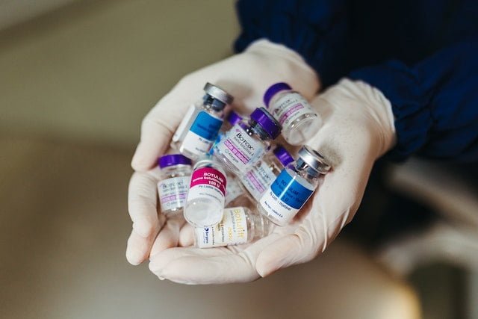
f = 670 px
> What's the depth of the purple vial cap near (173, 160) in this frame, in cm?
39.0 cm
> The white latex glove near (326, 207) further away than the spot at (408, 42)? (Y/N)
N
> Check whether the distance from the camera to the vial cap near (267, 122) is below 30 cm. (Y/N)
N
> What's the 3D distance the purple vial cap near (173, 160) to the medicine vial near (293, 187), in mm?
76 mm
